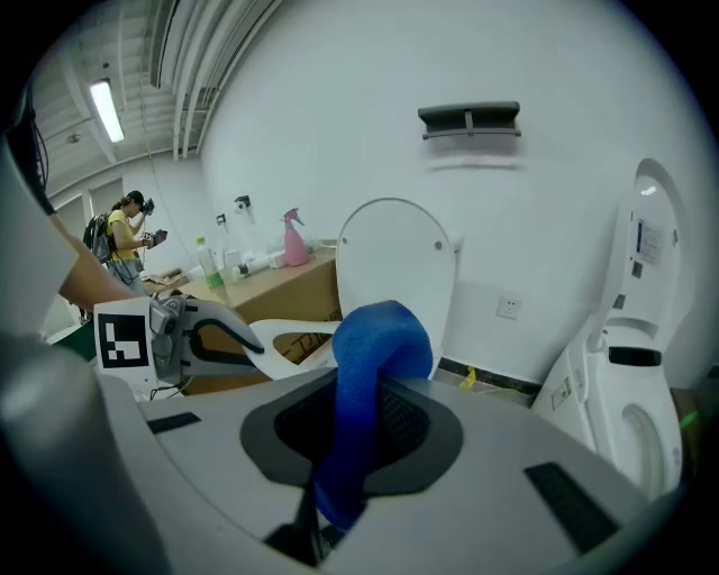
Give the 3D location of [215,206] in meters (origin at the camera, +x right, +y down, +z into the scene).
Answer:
(-2.382, -1.370, 2.098)

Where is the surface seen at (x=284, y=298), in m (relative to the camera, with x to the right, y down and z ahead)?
(-0.225, 0.024, 0.475)

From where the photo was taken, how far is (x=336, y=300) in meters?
0.648

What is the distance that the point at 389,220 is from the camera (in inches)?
15.83

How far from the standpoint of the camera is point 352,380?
0.286ft

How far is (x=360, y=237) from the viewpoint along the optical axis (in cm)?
47.0

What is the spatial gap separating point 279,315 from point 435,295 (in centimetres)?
42.5

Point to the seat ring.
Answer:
[296,329]

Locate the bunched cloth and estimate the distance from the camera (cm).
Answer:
(376, 336), 9.9 cm

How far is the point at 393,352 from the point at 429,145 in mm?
670

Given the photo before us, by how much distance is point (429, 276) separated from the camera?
0.381 metres

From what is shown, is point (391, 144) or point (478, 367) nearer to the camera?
point (391, 144)

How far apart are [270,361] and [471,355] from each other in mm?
834

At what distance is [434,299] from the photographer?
0.388 meters

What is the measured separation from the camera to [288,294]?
0.482m

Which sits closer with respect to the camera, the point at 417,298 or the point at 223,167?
the point at 417,298

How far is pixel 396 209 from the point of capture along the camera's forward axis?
0.381m

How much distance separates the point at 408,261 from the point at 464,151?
0.426 metres

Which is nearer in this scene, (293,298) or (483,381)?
(293,298)
